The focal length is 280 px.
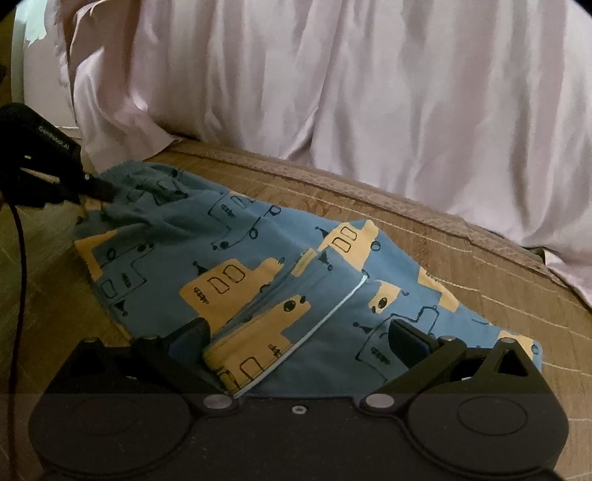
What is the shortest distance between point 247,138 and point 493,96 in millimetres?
358

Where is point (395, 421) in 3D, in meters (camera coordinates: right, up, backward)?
(0.020, -0.034, -0.047)

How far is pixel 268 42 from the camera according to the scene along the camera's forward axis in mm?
305

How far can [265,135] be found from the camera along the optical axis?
388 mm

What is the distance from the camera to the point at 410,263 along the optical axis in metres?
0.23

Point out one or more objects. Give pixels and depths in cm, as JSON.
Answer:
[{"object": "pale sheet", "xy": [370, 92], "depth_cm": 29.2}]

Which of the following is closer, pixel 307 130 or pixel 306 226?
pixel 306 226

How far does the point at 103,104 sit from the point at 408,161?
45.1 centimetres

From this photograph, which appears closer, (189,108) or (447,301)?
(447,301)

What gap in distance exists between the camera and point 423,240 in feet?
0.92

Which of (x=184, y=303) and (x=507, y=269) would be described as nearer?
(x=184, y=303)

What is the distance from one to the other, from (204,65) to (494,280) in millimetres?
482

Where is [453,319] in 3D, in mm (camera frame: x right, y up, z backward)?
(121, -50, -191)

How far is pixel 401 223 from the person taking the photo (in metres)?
0.30

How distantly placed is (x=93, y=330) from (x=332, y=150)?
34.3cm

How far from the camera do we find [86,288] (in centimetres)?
16.8

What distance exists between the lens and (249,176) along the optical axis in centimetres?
33.0

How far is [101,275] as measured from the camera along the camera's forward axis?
0.571 ft
